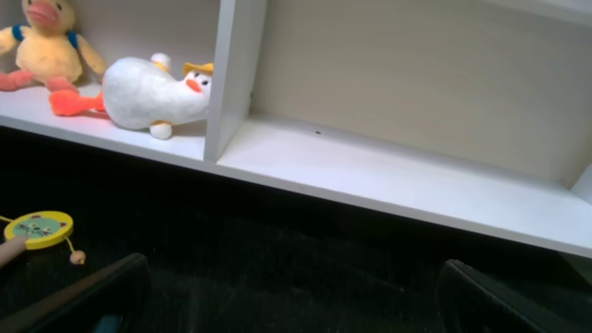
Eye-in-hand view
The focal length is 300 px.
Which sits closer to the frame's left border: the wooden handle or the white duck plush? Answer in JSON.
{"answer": "the wooden handle"}
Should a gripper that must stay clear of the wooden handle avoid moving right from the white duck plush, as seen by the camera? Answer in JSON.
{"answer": "no"}
